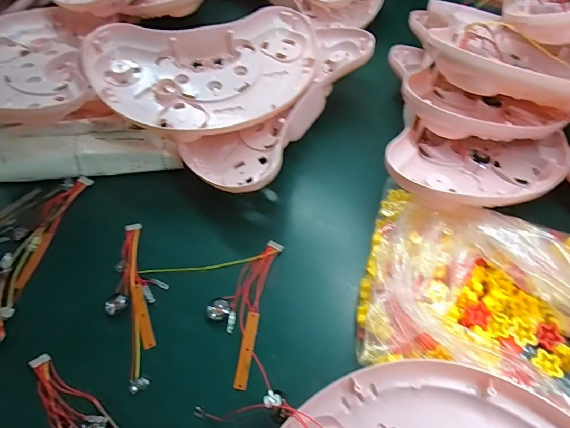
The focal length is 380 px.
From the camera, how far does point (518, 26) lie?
17.93 inches

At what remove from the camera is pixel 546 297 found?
1.234ft

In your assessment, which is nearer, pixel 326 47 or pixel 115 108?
pixel 115 108

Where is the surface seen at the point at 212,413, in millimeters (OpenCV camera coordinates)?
(-74, 203, 392)

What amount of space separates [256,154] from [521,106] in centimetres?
36.8

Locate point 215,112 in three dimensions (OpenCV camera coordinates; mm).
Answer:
(-101, -149, 558)

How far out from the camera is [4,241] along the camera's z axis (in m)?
0.538

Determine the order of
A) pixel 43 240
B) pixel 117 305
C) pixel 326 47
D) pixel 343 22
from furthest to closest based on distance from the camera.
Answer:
pixel 343 22 > pixel 326 47 > pixel 43 240 > pixel 117 305

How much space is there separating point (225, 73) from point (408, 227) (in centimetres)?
36.5

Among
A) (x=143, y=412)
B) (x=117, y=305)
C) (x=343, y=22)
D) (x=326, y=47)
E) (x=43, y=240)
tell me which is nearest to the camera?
(x=143, y=412)

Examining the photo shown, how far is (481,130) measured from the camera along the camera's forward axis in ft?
1.412

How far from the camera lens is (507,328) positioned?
39.2 centimetres

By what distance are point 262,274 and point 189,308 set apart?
0.313 feet

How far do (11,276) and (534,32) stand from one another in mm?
719

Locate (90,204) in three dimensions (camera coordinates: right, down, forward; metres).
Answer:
(-0.277, -0.014, 0.551)

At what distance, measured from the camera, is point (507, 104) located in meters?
0.512

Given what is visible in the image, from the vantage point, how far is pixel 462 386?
333mm

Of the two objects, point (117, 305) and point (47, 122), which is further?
point (47, 122)

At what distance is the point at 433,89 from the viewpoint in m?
0.492

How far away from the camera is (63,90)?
1.847 feet

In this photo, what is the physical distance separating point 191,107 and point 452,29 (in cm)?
36.7

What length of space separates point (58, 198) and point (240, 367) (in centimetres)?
36.9

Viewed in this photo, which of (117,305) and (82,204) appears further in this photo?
(82,204)
